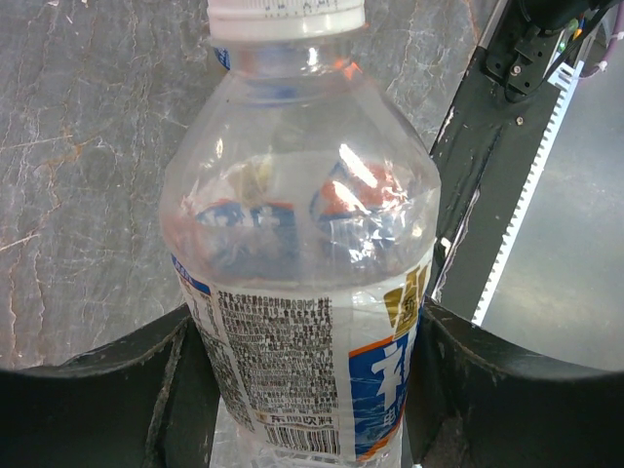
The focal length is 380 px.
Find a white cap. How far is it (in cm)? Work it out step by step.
Location: (237, 19)
Endpoints: (210, 20), (365, 20)
Size in the image = 365 − 210 = 155 px
Physical size ≈ 3.1 cm
Distance from the camera = focal length × physical size ÷ size in the image = 380 × 3.1 ÷ 155 = 7.6 cm
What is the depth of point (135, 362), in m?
0.071
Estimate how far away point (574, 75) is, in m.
0.441
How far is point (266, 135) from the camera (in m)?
0.076
